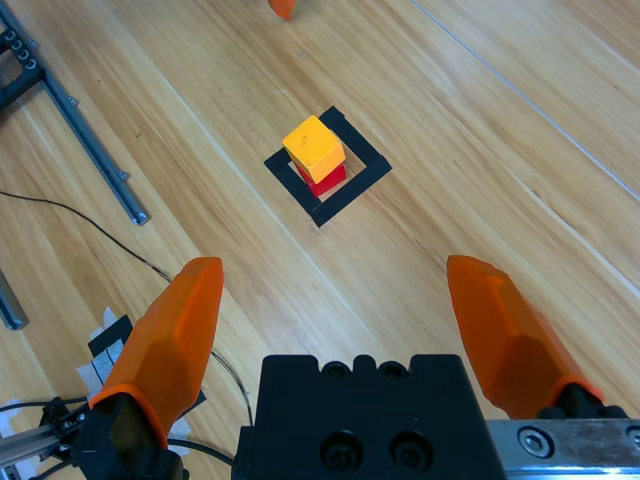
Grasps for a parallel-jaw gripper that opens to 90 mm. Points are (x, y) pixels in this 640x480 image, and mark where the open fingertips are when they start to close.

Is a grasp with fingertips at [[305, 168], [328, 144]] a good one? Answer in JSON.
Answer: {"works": false, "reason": "too_narrow"}

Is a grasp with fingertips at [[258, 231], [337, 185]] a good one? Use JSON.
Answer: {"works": false, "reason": "slips"}

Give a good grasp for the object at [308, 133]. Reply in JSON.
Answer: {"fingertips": [[293, 176], [340, 135]]}

